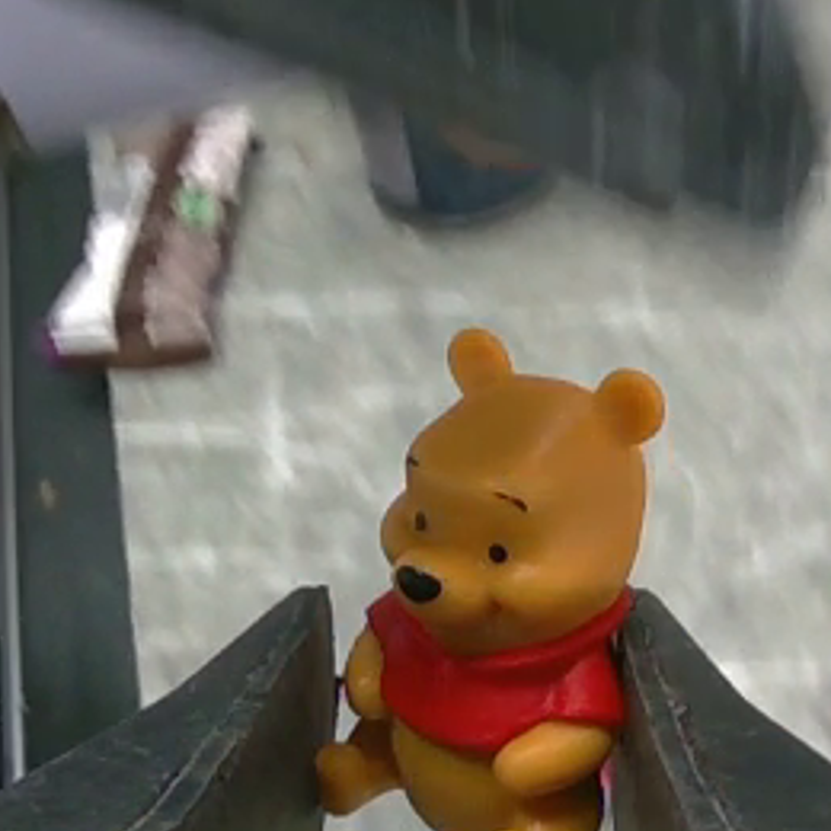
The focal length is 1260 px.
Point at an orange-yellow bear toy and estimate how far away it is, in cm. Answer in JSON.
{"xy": [484, 691], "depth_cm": 11.9}
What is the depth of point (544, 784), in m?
0.117
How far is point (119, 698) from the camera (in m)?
0.349
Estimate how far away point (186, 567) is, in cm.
37.4
